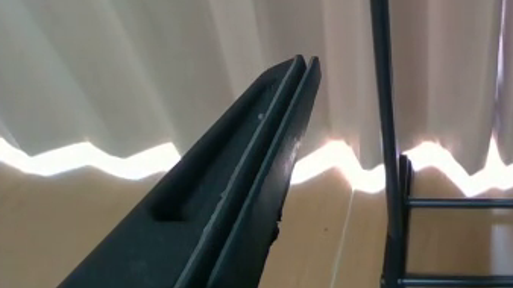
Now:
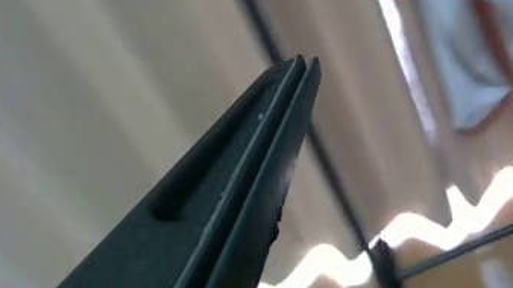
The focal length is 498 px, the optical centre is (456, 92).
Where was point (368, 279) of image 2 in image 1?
[378, 191]
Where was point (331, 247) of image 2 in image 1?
[352, 150]
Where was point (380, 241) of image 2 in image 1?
[404, 157]
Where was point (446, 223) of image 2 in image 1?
[473, 170]
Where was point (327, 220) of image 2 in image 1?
[362, 116]
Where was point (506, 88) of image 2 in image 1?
out of view
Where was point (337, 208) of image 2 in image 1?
[374, 111]
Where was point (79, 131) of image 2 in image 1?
out of view
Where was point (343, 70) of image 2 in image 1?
out of view
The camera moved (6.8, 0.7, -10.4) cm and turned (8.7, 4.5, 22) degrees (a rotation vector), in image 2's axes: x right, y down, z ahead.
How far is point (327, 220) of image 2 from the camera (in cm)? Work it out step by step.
Match in image 1: (362, 116)
Lens distortion: small
Corrected for the turn = (362, 116) rotated by (-8.7, -4.5, -22) degrees = (350, 235)
Shift in x = 350 - 327 = 23 px
Pixels from centre = 350 - 456 = -106 px
Depth = (focal length × move right - pixels from centre × move ahead) / shift = (498 × 6.8 - (-106) × (-10.4)) / 23 = (3386.4 - 1102.4) / 23 = 2284 / 23 = 99.3 cm
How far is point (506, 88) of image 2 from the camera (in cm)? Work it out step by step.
Match in image 1: out of view, so can't triangulate
Depth ≈ 93.1 cm
